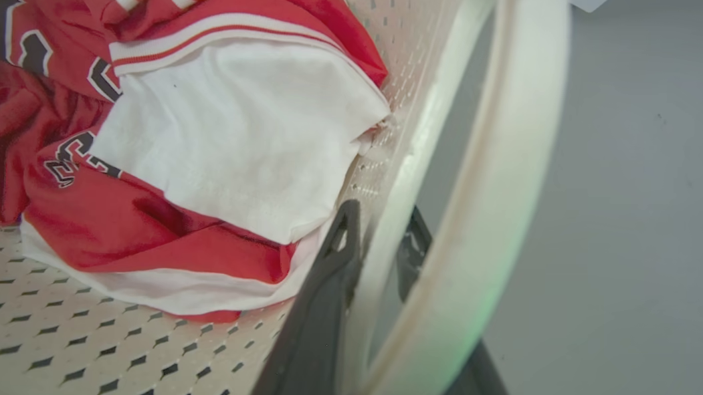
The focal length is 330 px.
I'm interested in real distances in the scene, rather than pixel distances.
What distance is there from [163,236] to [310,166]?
9.6cm

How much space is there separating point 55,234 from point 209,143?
102 mm

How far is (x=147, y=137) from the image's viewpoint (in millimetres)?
197

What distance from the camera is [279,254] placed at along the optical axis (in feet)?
0.684

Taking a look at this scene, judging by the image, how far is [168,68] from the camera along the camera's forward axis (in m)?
0.204

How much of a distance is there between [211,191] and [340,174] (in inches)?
3.04

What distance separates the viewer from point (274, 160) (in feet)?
0.686

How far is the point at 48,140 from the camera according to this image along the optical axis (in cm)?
20.8

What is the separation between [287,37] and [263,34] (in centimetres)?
1.5

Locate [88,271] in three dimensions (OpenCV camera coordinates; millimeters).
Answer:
(-147, 41, 191)

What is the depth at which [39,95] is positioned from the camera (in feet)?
0.669

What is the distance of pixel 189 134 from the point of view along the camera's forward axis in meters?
0.202

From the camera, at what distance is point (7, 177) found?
200 millimetres

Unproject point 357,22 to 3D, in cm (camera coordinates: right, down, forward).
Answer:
(0.4, -11.4, 21.3)

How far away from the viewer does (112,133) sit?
192 mm

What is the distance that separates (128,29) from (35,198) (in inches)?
4.49

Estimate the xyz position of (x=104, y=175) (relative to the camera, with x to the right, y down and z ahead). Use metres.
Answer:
(-0.143, -0.013, 0.198)

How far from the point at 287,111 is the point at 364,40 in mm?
69
